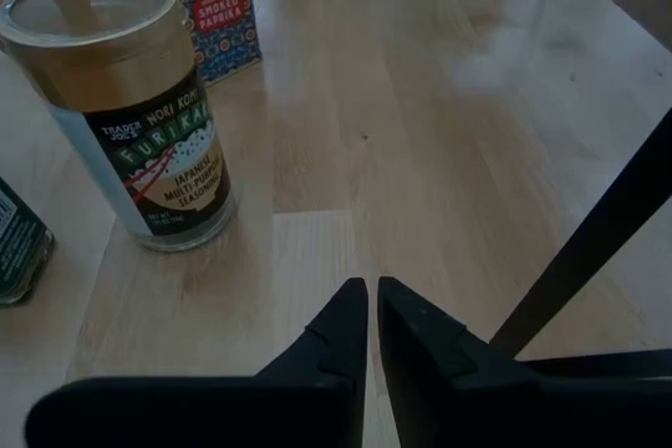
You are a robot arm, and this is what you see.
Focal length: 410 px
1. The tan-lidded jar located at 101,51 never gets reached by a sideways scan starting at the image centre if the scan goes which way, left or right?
Right
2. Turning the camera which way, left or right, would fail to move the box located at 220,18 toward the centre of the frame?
Right
